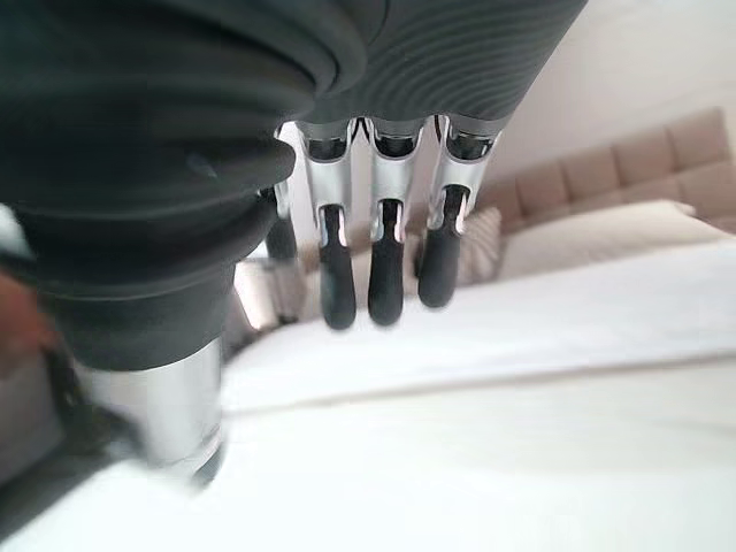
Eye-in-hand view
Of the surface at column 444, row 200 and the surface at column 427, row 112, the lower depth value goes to the surface at column 427, row 112.
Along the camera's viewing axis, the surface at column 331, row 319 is 15.1 cm out.
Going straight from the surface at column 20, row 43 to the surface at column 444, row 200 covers 11.8 cm.
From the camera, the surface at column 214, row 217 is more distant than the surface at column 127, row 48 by 2.7 cm.
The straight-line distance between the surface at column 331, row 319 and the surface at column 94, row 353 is 8.3 cm.
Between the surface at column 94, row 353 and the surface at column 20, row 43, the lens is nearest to the surface at column 20, row 43.
